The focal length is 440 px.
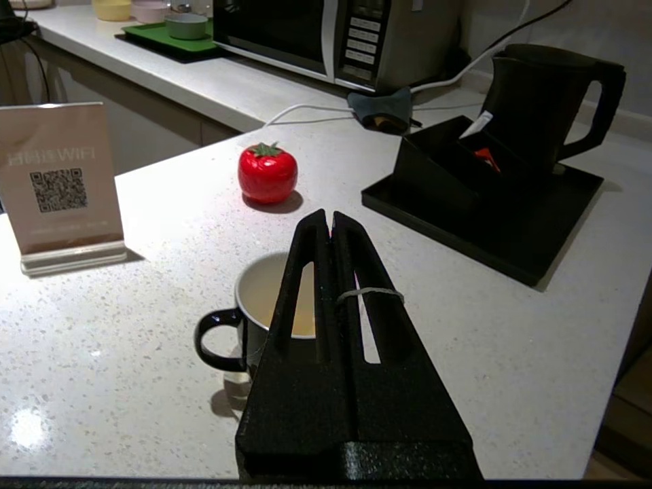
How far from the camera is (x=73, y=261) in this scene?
17.37 inches

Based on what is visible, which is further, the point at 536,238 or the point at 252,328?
the point at 536,238

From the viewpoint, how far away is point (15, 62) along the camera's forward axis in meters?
1.375

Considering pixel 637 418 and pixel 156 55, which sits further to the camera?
pixel 637 418

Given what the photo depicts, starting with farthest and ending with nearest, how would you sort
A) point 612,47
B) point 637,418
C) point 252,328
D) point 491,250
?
1. point 637,418
2. point 612,47
3. point 491,250
4. point 252,328

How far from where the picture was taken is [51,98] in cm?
135.9

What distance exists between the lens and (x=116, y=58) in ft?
3.361

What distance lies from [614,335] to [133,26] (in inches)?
51.00

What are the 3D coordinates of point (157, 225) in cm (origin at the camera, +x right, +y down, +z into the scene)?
(-20.0, -2.3, 51.4)

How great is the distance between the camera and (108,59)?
1.045 metres

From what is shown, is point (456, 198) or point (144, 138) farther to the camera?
point (144, 138)

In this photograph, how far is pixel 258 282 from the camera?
33.6cm

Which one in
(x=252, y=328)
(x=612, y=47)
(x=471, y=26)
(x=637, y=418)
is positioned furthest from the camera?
(x=637, y=418)

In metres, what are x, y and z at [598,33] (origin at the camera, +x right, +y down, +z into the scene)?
(0.562, -0.437, 0.965)

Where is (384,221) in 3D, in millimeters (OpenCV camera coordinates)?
(75, -31, 587)

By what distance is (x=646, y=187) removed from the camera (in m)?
0.770

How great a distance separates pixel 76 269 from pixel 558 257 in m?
0.559

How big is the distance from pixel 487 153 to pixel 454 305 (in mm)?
285

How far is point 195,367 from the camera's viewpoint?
0.367 meters

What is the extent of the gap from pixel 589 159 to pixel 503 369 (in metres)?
0.590

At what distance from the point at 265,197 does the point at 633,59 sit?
864mm

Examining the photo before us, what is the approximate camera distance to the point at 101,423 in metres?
0.313

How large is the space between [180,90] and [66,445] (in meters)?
0.792
